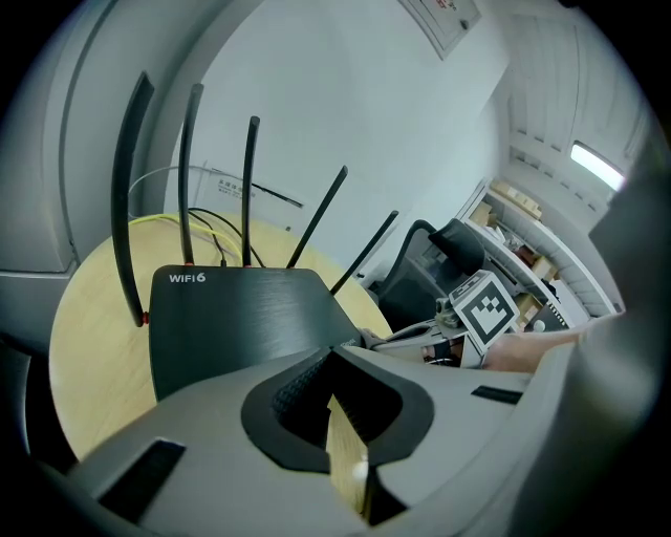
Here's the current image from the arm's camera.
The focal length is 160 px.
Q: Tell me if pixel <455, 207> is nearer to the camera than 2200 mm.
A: yes
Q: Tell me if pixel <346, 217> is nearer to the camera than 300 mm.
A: no
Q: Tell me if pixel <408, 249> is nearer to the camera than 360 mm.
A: no
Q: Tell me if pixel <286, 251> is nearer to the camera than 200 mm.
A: no
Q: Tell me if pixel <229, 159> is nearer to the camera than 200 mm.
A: no
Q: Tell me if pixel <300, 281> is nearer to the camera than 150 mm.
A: no
